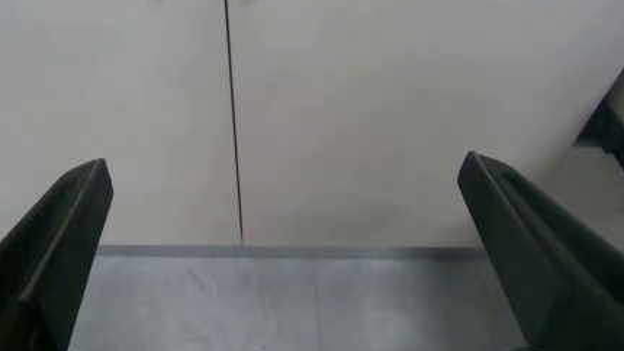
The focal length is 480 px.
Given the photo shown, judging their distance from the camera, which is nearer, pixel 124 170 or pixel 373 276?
pixel 124 170

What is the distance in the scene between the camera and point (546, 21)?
469 millimetres

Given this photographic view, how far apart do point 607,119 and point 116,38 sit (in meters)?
0.550

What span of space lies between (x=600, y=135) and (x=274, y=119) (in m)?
0.384

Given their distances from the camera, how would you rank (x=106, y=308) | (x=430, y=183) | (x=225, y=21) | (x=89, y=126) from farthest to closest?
(x=106, y=308), (x=430, y=183), (x=89, y=126), (x=225, y=21)

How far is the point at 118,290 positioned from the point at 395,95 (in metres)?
0.549

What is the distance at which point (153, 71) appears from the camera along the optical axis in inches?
18.53

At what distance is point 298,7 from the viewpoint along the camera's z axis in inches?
17.00

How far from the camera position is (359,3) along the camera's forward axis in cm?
43.6

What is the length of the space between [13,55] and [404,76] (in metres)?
0.397

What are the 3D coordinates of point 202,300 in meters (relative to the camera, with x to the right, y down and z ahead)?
(-0.182, 0.206, 0.762)

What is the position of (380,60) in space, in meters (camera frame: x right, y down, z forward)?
(0.066, -0.114, 0.483)

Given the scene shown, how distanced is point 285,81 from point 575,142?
14.38 inches

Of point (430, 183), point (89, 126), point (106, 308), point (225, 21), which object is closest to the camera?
point (225, 21)

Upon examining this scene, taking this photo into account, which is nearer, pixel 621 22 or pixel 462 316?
pixel 621 22

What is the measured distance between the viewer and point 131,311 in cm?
73.8

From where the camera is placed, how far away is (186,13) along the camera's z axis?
1.403 feet

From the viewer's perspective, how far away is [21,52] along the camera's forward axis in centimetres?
44.8

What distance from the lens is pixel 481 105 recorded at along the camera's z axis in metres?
0.538

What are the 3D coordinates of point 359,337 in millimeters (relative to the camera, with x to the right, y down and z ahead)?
(72, 256, 757)

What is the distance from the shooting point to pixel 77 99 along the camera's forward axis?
1.606 feet

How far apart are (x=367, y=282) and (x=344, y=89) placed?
1.370ft

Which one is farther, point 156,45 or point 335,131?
point 335,131
